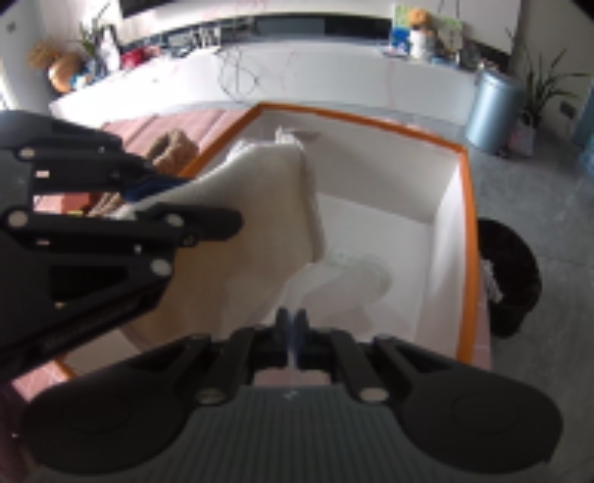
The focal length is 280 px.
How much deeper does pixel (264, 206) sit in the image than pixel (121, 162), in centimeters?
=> 3.9 cm
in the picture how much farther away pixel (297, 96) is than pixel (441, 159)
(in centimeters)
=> 111.2 cm
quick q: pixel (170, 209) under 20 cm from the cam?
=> yep
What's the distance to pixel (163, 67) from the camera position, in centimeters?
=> 124.7 cm
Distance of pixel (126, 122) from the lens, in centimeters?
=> 54.2 cm
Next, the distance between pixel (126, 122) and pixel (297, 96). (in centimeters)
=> 104.9 cm
